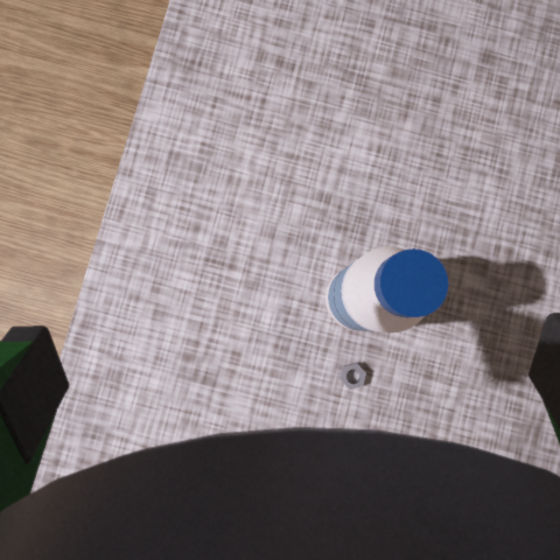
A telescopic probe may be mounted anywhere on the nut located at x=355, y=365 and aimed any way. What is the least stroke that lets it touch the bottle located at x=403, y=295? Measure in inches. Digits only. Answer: 0.9
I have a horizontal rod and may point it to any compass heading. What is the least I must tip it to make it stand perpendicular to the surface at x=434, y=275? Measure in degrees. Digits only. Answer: 90
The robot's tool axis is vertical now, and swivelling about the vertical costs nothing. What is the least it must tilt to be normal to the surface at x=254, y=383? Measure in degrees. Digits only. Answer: 0
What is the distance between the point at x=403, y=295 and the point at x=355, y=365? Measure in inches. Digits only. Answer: 5.3
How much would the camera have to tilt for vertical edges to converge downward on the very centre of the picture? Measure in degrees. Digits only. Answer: 5
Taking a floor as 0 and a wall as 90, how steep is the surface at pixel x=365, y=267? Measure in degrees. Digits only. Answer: 71
